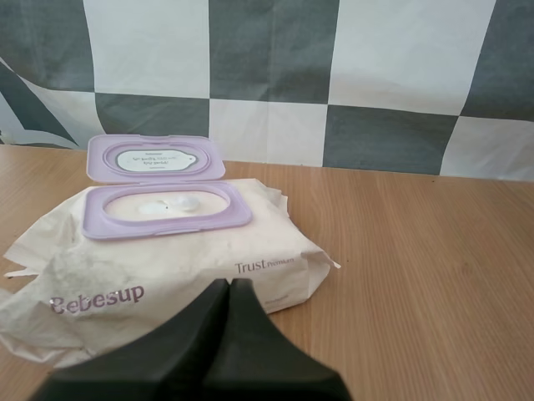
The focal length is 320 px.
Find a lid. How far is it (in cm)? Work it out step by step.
Pixel: (121, 158)
Opposite edges: (88, 158), (221, 158)
Size in the image = 221 - 88 = 133 px
Actual size ≈ 10.9 cm
Distance = focal length * actual size / size in the image = 320 * 10.9 / 133 = 26.2 cm
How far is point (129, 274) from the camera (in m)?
0.187
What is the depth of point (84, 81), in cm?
42.7
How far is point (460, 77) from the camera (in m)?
0.361
